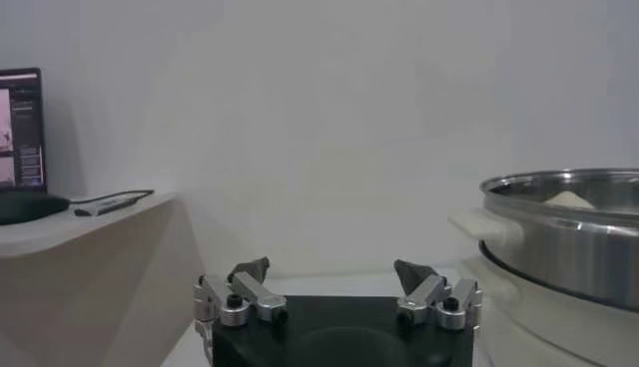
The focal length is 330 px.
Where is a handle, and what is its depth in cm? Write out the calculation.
Position in the image: (489, 228)
Edge pixels: (452, 214), (523, 239)
Size in pixels = √((523 - 452)² + (239 - 214)²) = 75 px
Physical size ≈ 7.8 cm
Distance from the camera = focal length · physical size / size in pixels = 330 · 7.8 / 75 = 34.3 cm
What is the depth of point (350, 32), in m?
0.65
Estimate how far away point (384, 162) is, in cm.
67.7
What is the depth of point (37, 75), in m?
0.65
